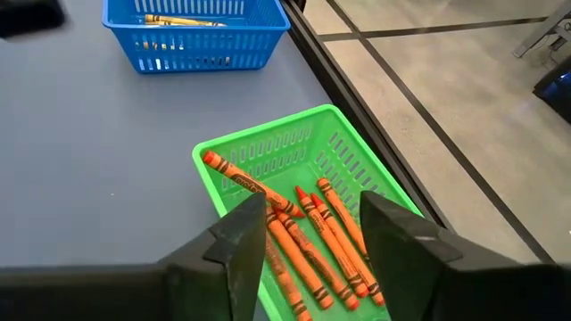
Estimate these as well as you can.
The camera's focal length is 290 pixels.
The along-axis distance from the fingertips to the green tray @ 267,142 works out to 0.099 m.
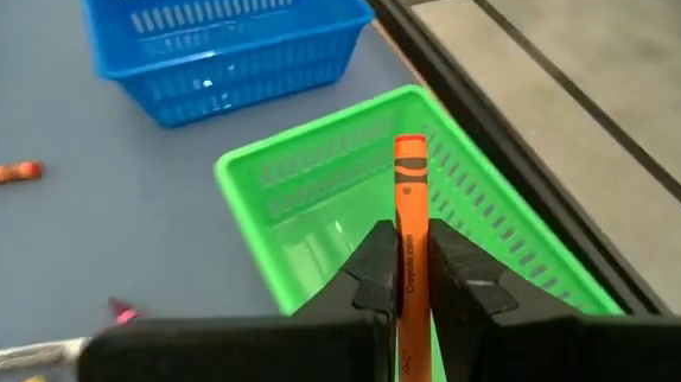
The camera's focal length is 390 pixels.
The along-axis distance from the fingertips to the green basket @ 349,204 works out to 0.111 m.
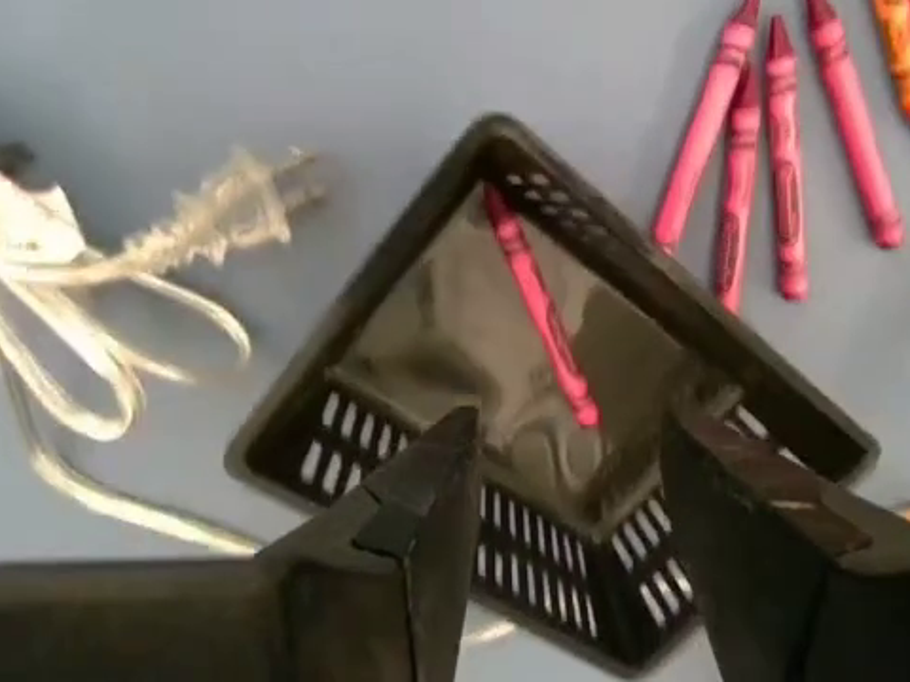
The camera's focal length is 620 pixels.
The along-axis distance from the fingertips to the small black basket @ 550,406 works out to 0.104 m.
